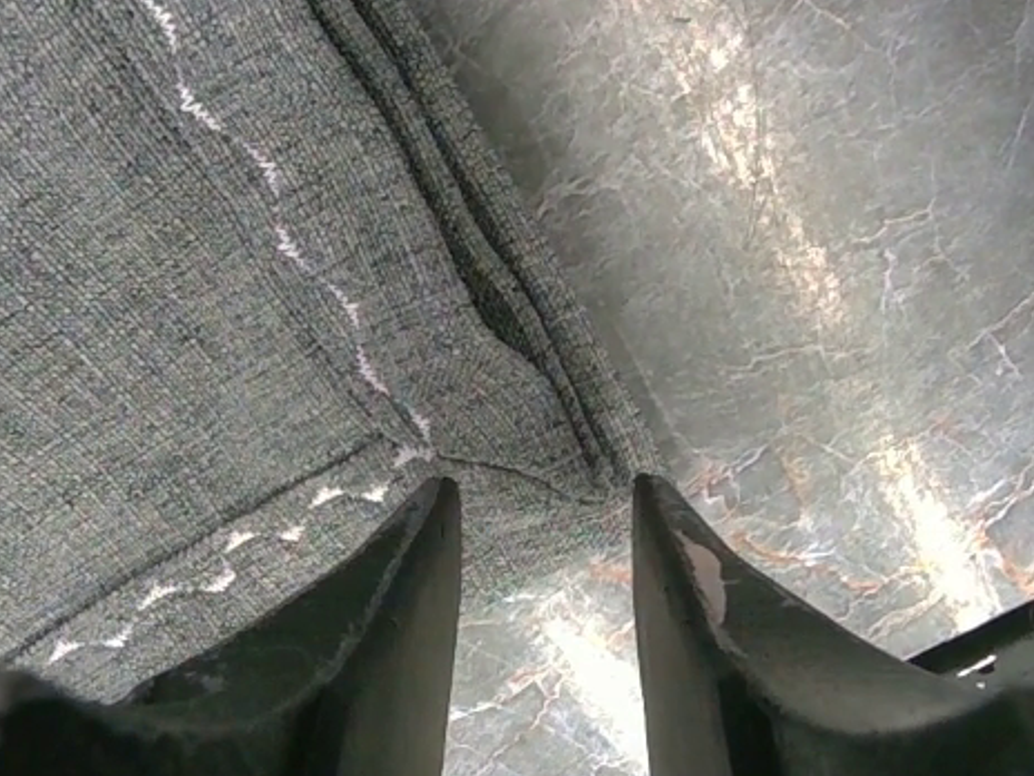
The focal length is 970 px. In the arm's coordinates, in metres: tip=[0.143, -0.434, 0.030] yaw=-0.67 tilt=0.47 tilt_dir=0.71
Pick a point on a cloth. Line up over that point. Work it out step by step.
Cloth: pixel (76, 277)
Going straight down, the gripper lands at: (533, 451)
Gap right in the image ≈ -0.069 m
Gap up in the image ≈ 0.034 m
Image right, in the arm's axes = (cos(yaw), sin(yaw)) = (cos(-0.67), sin(-0.67)) = (0.784, -0.621)
Image up, in the arm's axes = (-sin(yaw), cos(yaw)) = (0.621, 0.784)
Move = gap right · image right + gap up · image up = -0.069 · (0.784, -0.621) + 0.034 · (0.621, 0.784) = (-0.033, 0.070) m
Goal = tip + move = (0.143, -0.434) + (-0.033, 0.070) = (0.110, -0.364) m
Length of the move = √((-0.033)² + 0.070²) = 0.077 m
Already lined up (within 0.02 m)? 0.077 ≥ 0.02, so no
